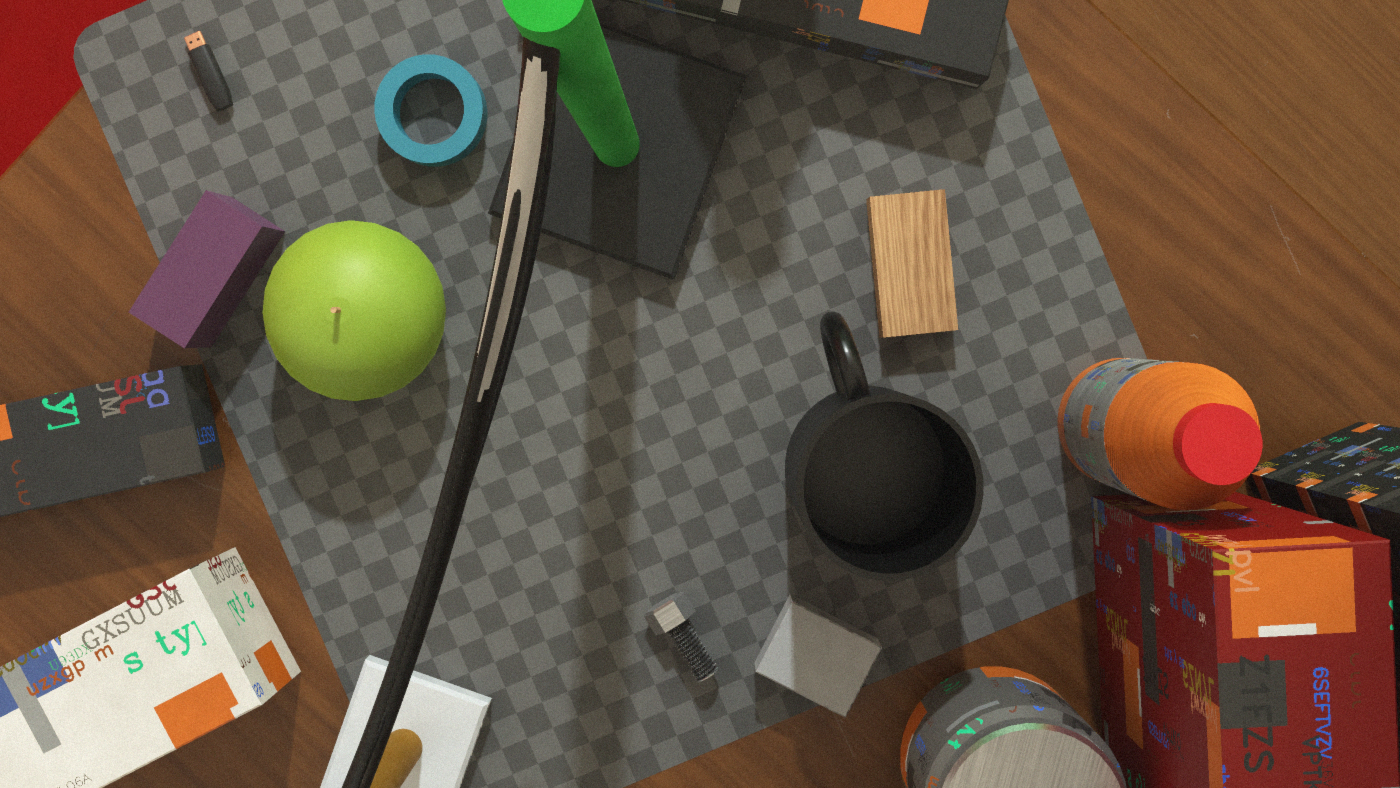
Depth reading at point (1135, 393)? around 28.4 in
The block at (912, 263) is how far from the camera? around 32.2 in
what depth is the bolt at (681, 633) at around 32.6 in
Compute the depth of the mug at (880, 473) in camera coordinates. around 32.9 in
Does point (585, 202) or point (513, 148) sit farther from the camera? point (585, 202)
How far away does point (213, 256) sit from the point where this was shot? around 31.2 in
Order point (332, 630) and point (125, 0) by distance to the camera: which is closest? point (332, 630)
